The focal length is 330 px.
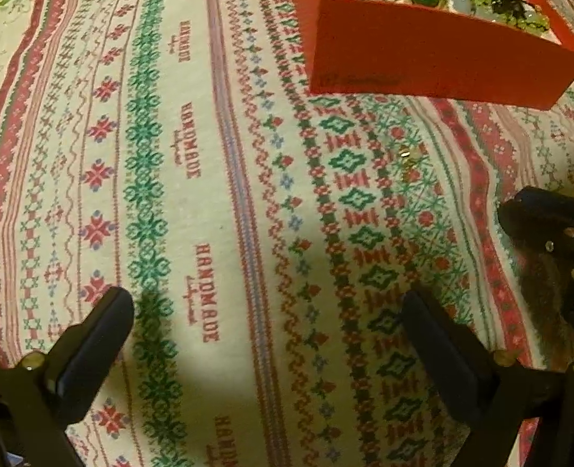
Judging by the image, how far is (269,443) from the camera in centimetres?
10.9

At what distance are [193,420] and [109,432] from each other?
41 mm

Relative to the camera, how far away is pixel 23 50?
192 mm

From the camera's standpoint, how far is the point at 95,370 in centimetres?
7.8

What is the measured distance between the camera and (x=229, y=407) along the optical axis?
0.114m

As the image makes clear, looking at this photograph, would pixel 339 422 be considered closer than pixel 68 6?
Yes

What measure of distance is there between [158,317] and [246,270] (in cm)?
4.2

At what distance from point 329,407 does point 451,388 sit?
0.172 feet

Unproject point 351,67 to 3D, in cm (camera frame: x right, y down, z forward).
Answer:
(3.2, -7.8, 13.9)

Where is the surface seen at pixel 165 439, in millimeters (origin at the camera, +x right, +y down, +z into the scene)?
(-48, 86, 108)

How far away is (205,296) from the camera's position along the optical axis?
0.420ft

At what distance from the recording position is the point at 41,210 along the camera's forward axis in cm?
14.3

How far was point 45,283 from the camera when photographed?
0.131 metres

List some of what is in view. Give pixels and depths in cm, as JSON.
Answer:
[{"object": "patterned cloth", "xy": [184, 183], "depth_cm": 14.0}]

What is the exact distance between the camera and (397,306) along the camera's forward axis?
12.6 centimetres

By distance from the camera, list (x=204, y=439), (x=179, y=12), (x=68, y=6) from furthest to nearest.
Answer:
1. (x=68, y=6)
2. (x=179, y=12)
3. (x=204, y=439)

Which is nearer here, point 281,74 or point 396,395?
point 396,395

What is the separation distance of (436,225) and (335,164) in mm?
54
